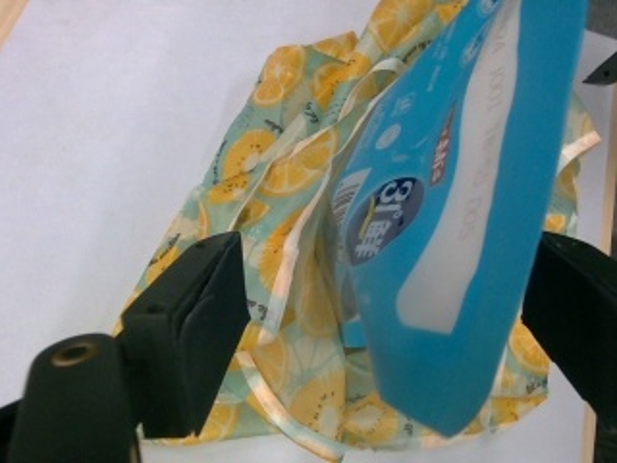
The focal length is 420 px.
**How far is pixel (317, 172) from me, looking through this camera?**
200 mm

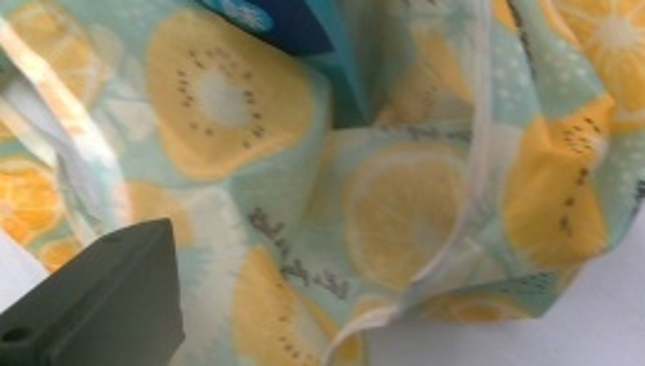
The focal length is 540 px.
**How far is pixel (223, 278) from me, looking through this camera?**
132 mm

